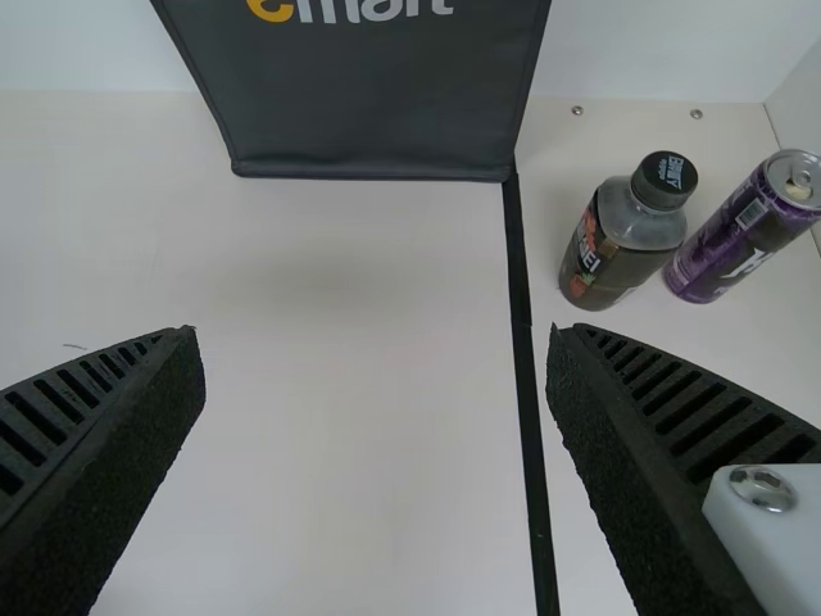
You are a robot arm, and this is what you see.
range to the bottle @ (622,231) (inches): 14.7
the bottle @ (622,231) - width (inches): 3.0
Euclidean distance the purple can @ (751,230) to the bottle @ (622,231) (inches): 4.2
